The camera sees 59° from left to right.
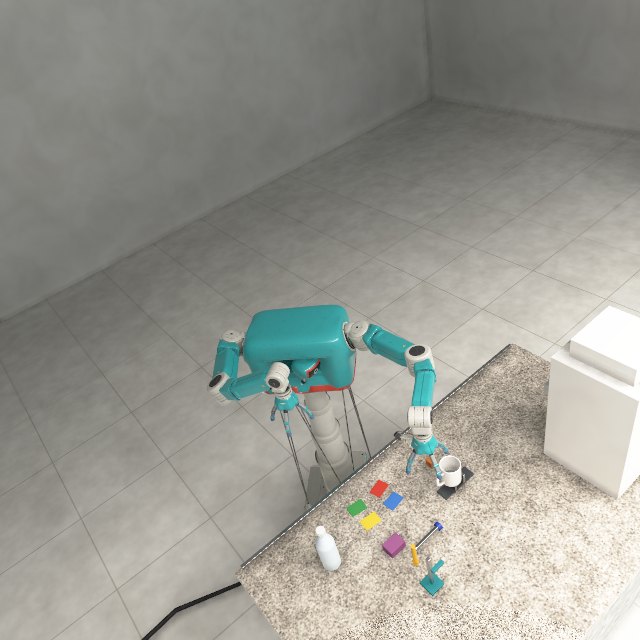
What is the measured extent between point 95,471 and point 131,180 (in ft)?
10.159

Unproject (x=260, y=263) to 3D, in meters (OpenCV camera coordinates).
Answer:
(-0.558, -0.530, 5.337)

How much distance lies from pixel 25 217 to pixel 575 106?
5725mm

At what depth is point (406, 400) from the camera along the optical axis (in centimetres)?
368.5

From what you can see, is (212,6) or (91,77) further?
(212,6)

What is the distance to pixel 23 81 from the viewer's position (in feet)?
15.666

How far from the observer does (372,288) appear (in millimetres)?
4689

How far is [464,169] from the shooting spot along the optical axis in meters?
5.974

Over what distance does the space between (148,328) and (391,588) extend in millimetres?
3504

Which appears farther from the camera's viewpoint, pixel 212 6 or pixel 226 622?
pixel 212 6

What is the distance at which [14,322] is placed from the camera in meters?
5.397

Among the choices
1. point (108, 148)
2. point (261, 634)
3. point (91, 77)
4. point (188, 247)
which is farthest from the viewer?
point (188, 247)

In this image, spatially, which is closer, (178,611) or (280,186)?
(178,611)

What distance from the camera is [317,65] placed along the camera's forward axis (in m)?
6.453

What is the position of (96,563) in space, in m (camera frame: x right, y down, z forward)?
(-1.262, 1.375, 3.211)

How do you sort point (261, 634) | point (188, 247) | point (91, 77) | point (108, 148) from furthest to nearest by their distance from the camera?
point (188, 247)
point (108, 148)
point (91, 77)
point (261, 634)

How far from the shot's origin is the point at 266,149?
6.484m

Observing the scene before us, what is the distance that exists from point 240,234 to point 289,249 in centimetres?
70.6

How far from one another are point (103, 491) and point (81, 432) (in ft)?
2.065

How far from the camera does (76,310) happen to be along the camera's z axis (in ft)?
17.525

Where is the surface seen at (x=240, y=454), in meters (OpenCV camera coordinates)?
(-0.505, 0.854, 3.613)

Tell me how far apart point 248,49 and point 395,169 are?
1982 mm

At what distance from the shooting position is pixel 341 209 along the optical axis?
5834mm
